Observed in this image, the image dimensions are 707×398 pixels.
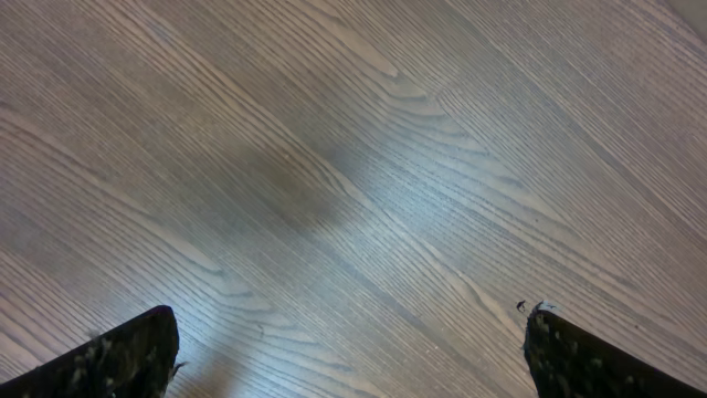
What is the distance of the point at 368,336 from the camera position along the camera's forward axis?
0.40 metres

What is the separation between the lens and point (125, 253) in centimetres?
37.5

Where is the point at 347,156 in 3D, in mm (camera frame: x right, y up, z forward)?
(-8, 46, 383)

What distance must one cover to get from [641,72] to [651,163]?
0.10 meters

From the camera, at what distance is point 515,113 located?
1.288 feet

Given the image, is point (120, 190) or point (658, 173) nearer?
point (120, 190)

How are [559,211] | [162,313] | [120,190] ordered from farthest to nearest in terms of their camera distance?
[559,211] > [120,190] > [162,313]

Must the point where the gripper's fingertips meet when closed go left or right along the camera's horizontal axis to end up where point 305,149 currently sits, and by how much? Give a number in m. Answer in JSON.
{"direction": "left", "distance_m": 0.051}

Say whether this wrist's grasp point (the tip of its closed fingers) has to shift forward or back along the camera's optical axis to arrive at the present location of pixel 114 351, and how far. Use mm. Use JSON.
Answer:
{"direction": "back", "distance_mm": 24}

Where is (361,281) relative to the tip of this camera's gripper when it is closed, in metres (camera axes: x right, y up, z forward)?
(0.009, -0.056, 0.302)

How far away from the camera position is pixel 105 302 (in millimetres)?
378

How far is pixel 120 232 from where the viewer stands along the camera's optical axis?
1.222 ft

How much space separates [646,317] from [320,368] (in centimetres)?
39.2

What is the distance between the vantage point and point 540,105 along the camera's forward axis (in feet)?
1.29

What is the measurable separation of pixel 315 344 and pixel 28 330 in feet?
0.99

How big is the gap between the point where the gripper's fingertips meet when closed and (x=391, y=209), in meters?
0.30

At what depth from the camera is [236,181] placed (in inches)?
14.84

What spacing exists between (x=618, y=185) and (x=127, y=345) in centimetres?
48.6

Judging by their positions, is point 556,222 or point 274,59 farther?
point 556,222

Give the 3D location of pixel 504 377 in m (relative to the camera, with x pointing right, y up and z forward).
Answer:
(0.176, -0.210, 0.420)

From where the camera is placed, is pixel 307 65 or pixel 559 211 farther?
pixel 559 211

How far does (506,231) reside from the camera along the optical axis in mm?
404

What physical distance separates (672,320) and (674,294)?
31 millimetres

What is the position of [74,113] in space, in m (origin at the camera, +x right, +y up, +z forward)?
(-0.283, 0.087, 0.359)

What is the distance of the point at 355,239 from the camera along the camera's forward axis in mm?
392

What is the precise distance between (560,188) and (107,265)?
19.72 inches

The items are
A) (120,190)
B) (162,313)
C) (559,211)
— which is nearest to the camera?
(162,313)
